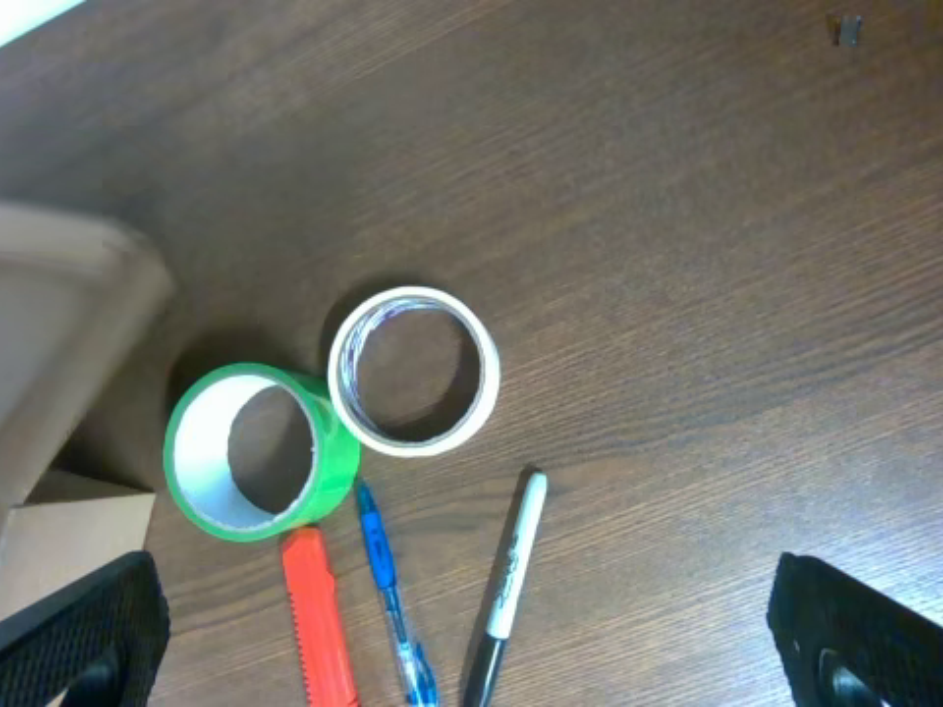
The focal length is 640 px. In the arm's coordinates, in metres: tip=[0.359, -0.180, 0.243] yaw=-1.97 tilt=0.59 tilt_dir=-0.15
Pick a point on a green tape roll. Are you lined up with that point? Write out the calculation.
Green tape roll: at (211, 499)
Where the gripper would land: (548, 482)
Offset right in the image ~ -0.177 m
Offset up in the image ~ -0.012 m
Image right, in the arm's axes = (cos(yaw), sin(yaw)) = (cos(-1.97), sin(-1.97)) = (-0.389, -0.921)
Image up, in the arm's axes = (-sin(yaw), cos(yaw)) = (0.921, -0.389)
Move = offset right * image right + offset up * image up = -0.177 * (-0.389, -0.921) + (-0.012) * (0.921, -0.389) = (0.058, 0.168) m
Goal = tip + move = (0.359, -0.180) + (0.058, 0.168) = (0.417, -0.012) m
Length of the move = sqrt(0.058**2 + 0.168**2) = 0.178 m
Lined up (within 0.02 m)? 0.178 >= 0.02, so no
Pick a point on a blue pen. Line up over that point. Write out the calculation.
Blue pen: at (411, 656)
Where the gripper would land: (548, 482)
Offset right in the image ~ -0.073 m
Offset up in the image ~ -0.094 m
Image right, in the arm's axes = (cos(yaw), sin(yaw)) = (cos(-1.97), sin(-1.97)) = (-0.389, -0.921)
Image up, in the arm's axes = (-sin(yaw), cos(yaw)) = (0.921, -0.389)
Move = offset right * image right + offset up * image up = -0.073 * (-0.389, -0.921) + (-0.094) * (0.921, -0.389) = (-0.058, 0.104) m
Goal = tip + move = (0.359, -0.180) + (-0.058, 0.104) = (0.301, -0.076) m
Length of the move = sqrt((-0.058)**2 + 0.104**2) = 0.119 m
Already lined up (within 0.02 m)? 0.119 >= 0.02, so no
